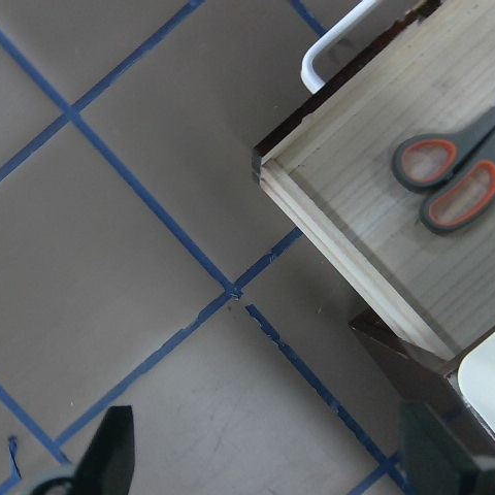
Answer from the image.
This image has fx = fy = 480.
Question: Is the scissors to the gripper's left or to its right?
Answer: Right

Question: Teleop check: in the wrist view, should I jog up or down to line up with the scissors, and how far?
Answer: Up 10.0 cm

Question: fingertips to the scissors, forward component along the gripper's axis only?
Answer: About 21.9 cm

